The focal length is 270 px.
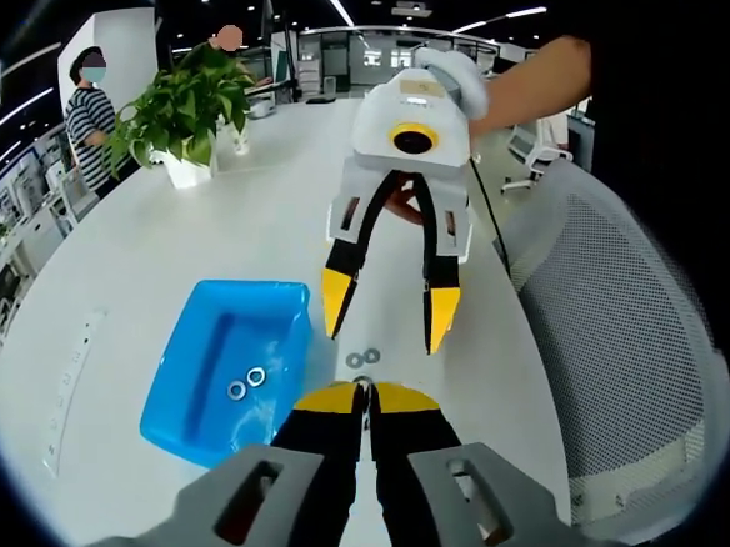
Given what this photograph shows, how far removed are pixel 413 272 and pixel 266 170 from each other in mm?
443

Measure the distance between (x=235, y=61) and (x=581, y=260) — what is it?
27.57 inches

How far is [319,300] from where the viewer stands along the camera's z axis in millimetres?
282

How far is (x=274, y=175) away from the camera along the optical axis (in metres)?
0.525

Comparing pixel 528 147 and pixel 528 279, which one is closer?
pixel 528 279

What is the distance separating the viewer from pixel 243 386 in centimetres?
20.4

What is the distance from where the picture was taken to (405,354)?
0.770ft

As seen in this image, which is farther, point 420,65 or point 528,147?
point 528,147

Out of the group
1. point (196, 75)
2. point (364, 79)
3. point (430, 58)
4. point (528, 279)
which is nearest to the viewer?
point (430, 58)

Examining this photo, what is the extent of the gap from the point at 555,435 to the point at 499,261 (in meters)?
0.231

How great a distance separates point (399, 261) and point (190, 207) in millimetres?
441

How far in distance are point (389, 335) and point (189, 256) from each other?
31.6 centimetres

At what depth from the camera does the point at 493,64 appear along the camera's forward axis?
2.989 meters

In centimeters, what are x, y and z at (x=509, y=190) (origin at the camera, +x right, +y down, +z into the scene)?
(128.2, -72.6, 200.1)

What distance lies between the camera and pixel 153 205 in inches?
18.88

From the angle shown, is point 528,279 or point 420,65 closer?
point 420,65

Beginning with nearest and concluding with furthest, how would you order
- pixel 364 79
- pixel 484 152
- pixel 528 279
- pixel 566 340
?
pixel 566 340 < pixel 528 279 < pixel 484 152 < pixel 364 79

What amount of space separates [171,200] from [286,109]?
1059mm

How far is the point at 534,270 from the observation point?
0.291 meters

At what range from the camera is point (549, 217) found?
0.266 meters

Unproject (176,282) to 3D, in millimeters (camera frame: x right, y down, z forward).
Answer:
(-262, 15, 299)

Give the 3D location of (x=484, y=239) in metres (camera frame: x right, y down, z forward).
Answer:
(0.174, -0.049, 0.353)

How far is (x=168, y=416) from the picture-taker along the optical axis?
151 millimetres
